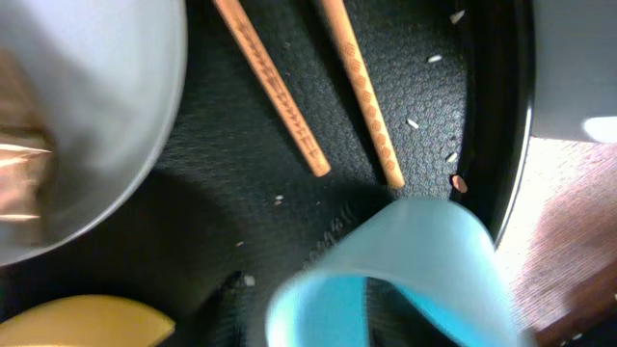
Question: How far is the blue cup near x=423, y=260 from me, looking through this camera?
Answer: approx. 11.4 cm

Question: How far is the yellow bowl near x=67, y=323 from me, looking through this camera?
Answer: approx. 12.0 cm

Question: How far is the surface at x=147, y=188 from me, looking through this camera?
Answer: approx. 14.5 cm

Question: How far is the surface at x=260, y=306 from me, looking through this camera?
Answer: approx. 17.0 cm

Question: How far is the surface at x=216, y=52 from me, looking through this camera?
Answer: approx. 13.6 cm

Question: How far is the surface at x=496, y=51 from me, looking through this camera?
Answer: approx. 14.8 cm

